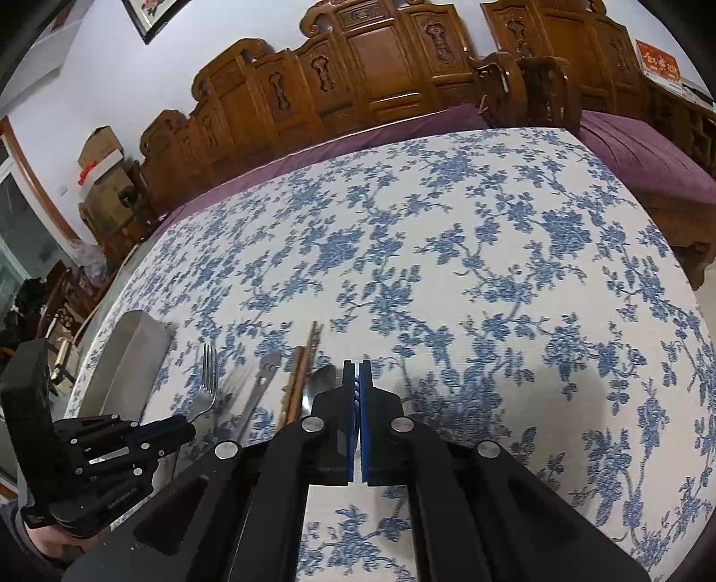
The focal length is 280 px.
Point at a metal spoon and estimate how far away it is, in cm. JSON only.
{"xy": [321, 380], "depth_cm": 18.3}
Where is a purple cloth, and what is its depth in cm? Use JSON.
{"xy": [463, 118], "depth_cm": 69.3}
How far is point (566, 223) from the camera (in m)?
0.195
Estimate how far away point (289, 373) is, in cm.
20.8
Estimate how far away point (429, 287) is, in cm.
21.1
